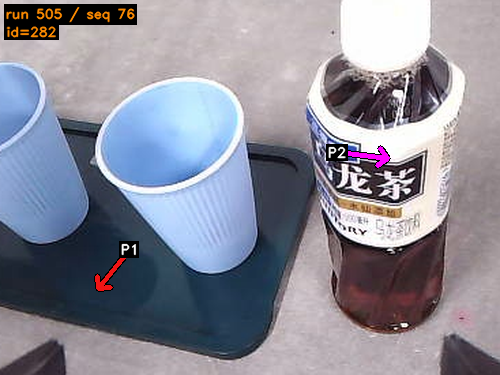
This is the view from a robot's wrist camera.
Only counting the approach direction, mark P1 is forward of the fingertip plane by 0.259 m.
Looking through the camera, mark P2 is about 0.231 m away.
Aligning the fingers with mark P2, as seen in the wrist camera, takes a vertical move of 0.007 m up.
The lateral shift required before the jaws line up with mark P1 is 0.102 m left.
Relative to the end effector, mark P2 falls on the right.
